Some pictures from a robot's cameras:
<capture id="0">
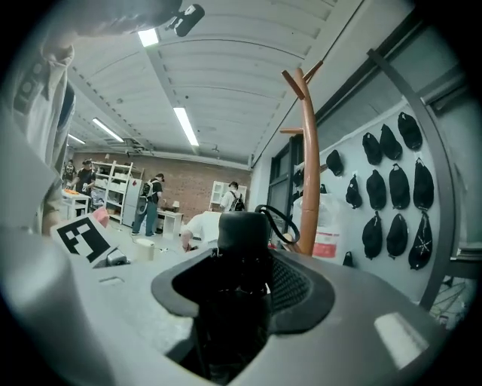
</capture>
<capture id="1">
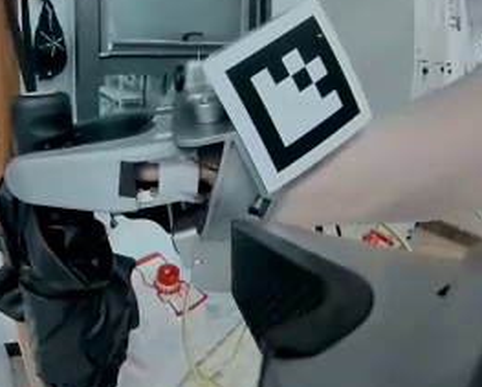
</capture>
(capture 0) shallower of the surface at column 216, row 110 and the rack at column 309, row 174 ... rack at column 309, row 174
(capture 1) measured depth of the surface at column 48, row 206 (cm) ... 13
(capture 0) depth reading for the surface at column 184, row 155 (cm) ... 330
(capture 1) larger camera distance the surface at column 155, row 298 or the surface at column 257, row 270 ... surface at column 155, row 298
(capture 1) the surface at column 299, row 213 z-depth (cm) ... 18
